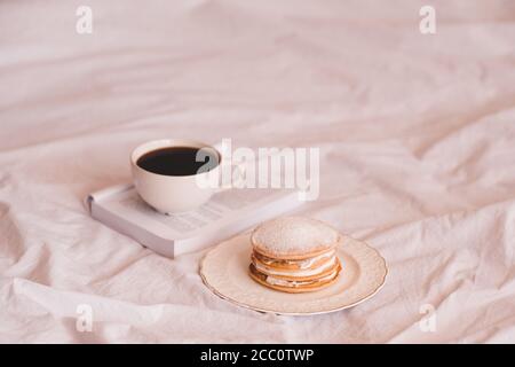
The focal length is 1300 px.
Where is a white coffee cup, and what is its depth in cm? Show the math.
Position in the image: (173, 185)
Edge pixels: (132, 170), (218, 190)
Size in the image = √((218 − 132)² + (190 − 170)²) = 88 px
True size ≈ 9.3 cm
Distance from the camera = focal length × true size ÷ size in the image = 1300 × 9.3 ÷ 88 = 137.4 cm
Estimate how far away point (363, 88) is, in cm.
181.3
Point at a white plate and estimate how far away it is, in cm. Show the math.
Position in the image: (264, 298)
Edge pixels: (203, 278), (383, 282)
Size in the image = √((383 − 203)² + (282 − 278)²) = 180 px
True size ≈ 18.0 cm
Distance from the camera = focal length × true size ÷ size in the image = 1300 × 18.0 ÷ 180 = 130.0 cm
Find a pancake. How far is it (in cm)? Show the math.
Position in the image: (294, 255)
Edge pixels: (252, 252), (337, 257)
Size in the image = √((337 − 252)² + (257 − 252)²) = 85 px
True size ≈ 8.3 cm
Distance from the camera = focal length × true size ÷ size in the image = 1300 × 8.3 ÷ 85 = 126.9 cm
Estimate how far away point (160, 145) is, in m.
1.436
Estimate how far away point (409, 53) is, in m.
1.881
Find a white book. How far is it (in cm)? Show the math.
Position in the image: (189, 224)
Edge pixels: (93, 217), (301, 203)
Size in the image = √((301 − 93)² + (217 − 203)²) = 208 px
True size ≈ 22.5 cm
Distance from the camera = focal length × true size ÷ size in the image = 1300 × 22.5 ÷ 208 = 140.6 cm
